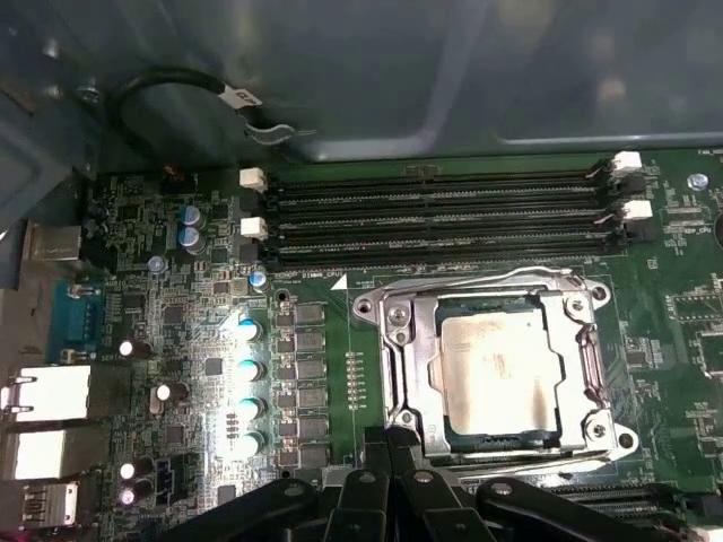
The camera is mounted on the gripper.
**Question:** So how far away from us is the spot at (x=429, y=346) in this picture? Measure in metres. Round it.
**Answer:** 0.17 m.

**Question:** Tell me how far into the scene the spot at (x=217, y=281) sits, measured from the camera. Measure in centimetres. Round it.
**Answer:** 18 cm.

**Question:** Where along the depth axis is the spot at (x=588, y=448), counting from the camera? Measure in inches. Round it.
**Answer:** 6 in.

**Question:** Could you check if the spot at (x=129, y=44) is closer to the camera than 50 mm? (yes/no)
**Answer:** No.

